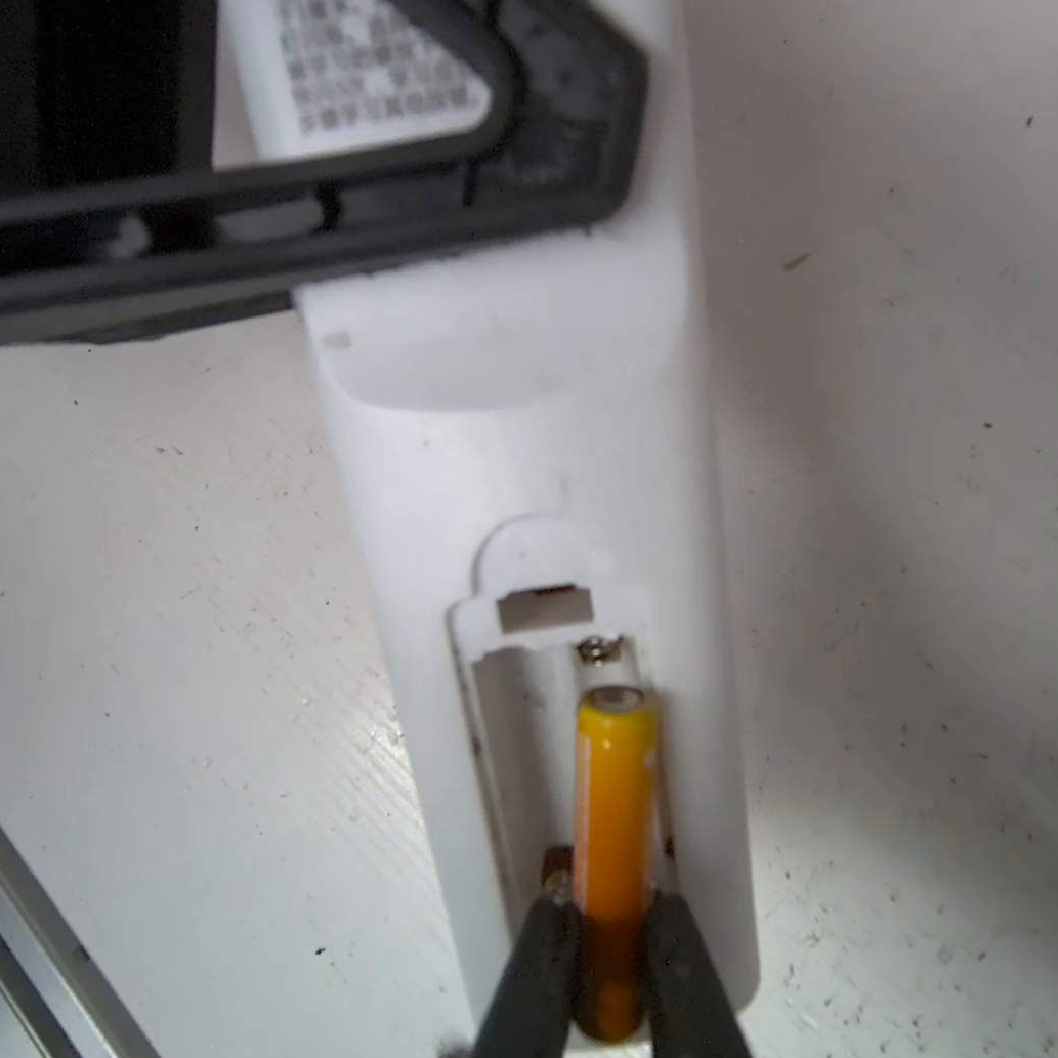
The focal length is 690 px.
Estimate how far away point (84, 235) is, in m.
0.063
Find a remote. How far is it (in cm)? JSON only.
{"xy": [511, 409], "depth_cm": 8.0}
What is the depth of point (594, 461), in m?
0.082
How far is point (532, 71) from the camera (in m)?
0.067
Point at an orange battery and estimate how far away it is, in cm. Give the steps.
Location: (617, 792)
Edges: (605, 1041), (619, 687)
Span in the image = sqrt((619 - 605)^2 + (1041 - 687)^2) = 354 px
Physical span ≈ 4.3 cm
Distance from the camera = focal length * physical span / span in the image = 690 * 4.3 / 354 = 8.4 cm
